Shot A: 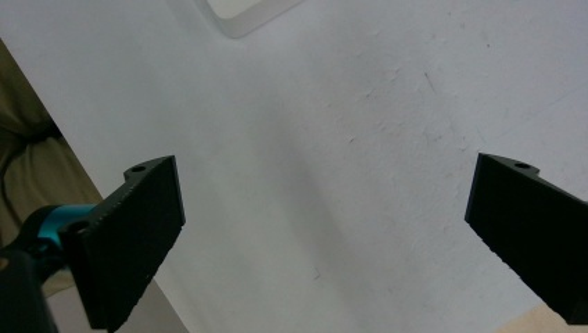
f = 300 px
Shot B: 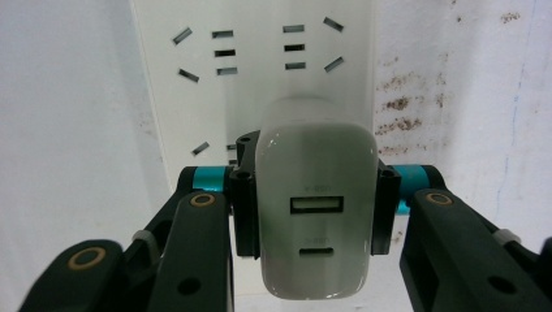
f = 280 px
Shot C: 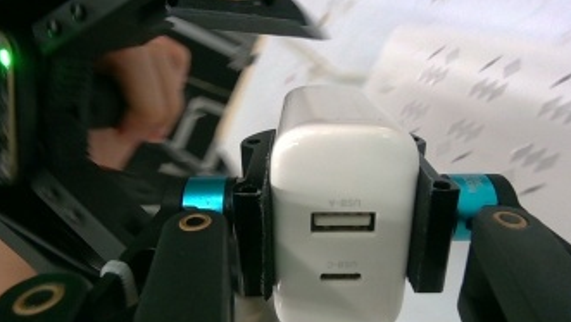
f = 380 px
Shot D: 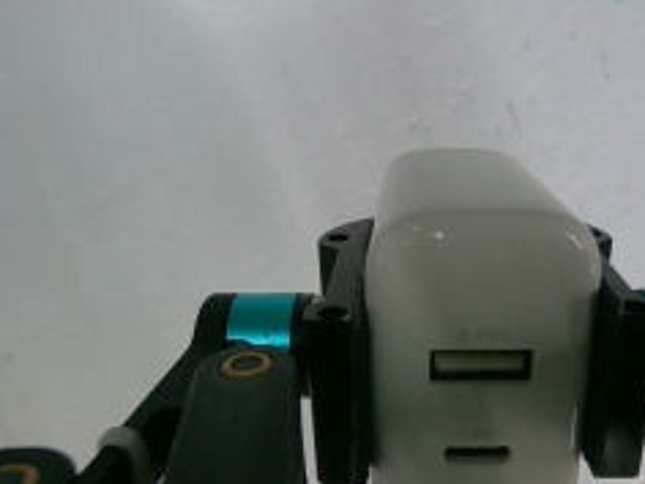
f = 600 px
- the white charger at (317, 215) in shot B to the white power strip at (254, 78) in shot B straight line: 5.7cm
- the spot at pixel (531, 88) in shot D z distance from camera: 25.0cm
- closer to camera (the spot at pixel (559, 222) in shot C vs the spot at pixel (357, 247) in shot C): the spot at pixel (357, 247) in shot C
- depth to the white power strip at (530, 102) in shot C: 18.2cm
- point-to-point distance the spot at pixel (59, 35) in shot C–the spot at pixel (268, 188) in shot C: 9.5cm
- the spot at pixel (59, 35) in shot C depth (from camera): 12.6cm
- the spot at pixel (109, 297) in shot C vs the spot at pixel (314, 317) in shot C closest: the spot at pixel (109, 297) in shot C
